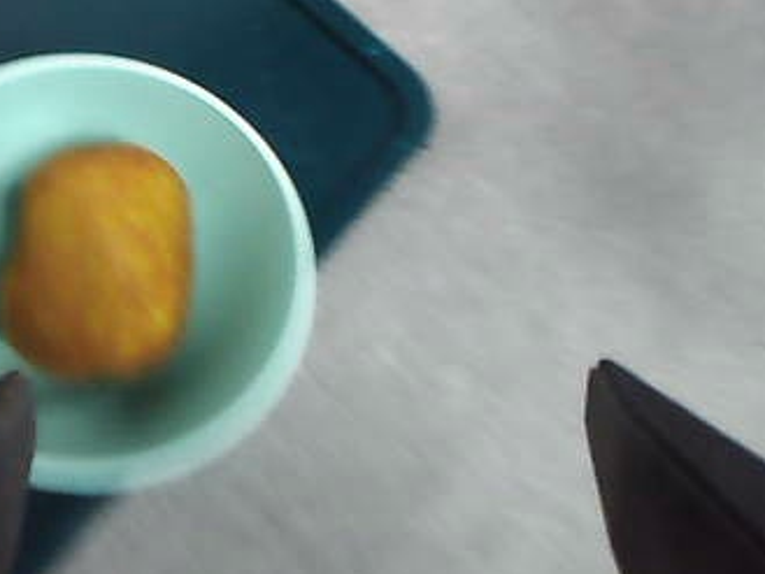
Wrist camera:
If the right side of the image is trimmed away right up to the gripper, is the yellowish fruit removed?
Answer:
no
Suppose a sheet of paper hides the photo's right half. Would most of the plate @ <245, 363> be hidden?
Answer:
no
